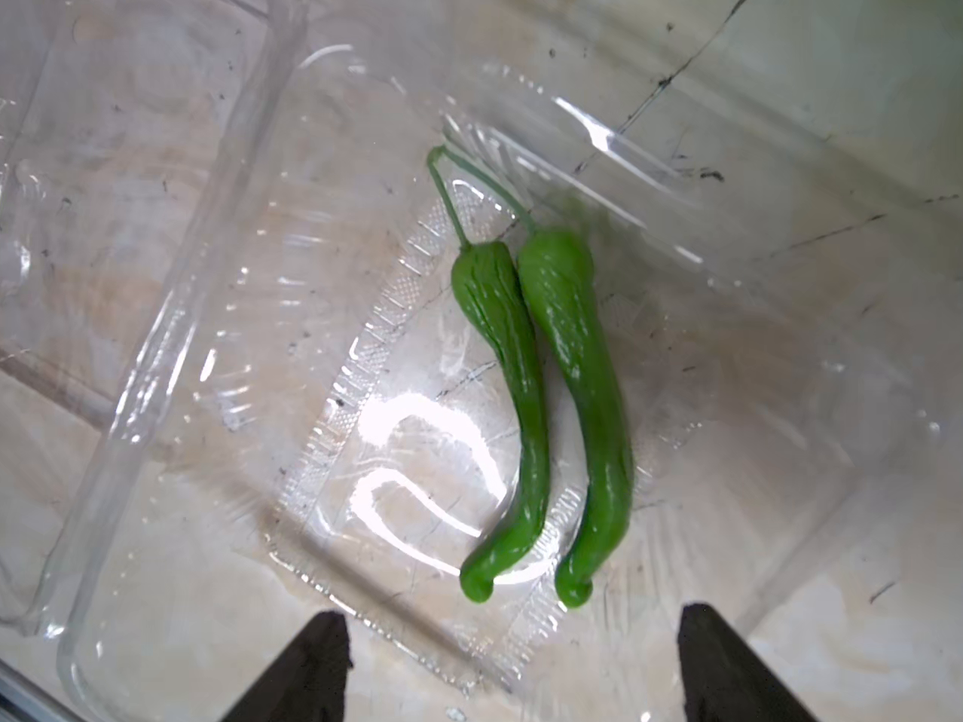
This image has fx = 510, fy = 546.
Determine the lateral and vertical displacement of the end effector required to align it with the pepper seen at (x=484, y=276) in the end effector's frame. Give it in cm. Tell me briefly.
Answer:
Just 0.6 centimetres to the left and 4.8 centimetres up.
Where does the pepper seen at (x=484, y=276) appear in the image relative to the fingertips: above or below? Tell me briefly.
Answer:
The pepper seen at (x=484, y=276) appears above the fingertips in the image.
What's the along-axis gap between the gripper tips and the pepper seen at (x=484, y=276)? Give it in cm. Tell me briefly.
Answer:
Something like 6.6 centimetres.
